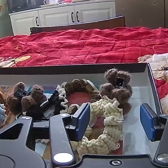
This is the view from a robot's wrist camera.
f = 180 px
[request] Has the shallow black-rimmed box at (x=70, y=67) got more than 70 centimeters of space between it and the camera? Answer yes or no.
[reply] No
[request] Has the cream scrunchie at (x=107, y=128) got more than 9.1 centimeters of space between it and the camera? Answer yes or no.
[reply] Yes
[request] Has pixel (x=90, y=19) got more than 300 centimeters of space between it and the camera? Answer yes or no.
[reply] No
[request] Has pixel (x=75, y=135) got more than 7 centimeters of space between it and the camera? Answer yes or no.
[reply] Yes
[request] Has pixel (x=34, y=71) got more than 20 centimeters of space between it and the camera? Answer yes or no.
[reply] Yes
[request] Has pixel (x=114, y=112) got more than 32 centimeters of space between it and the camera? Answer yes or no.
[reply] No
